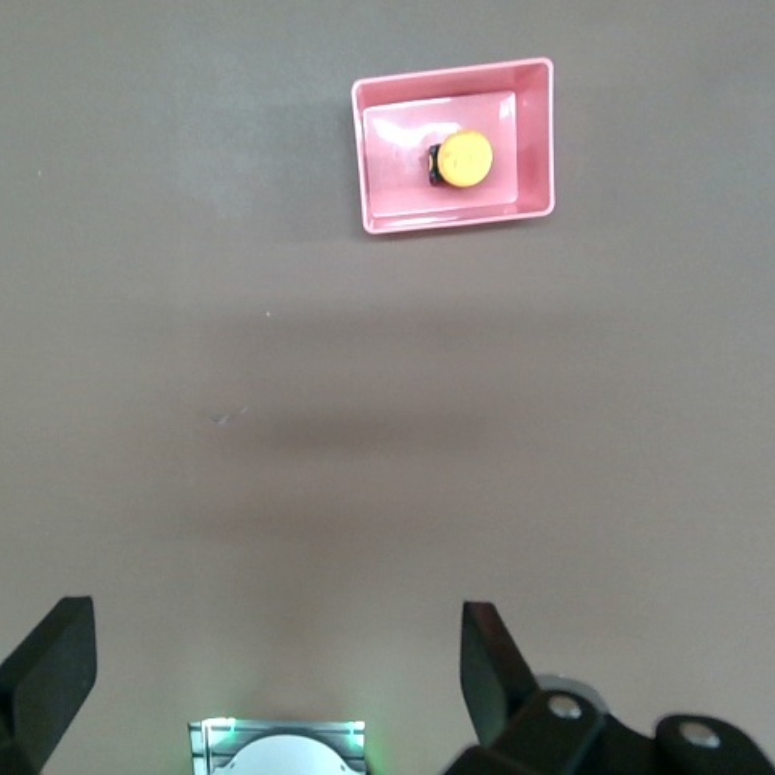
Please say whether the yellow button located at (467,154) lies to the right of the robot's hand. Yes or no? yes
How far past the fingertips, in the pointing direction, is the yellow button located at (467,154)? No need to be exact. It's 31cm.
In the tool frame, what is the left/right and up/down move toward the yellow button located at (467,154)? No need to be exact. Shift 12cm right and 20cm up.
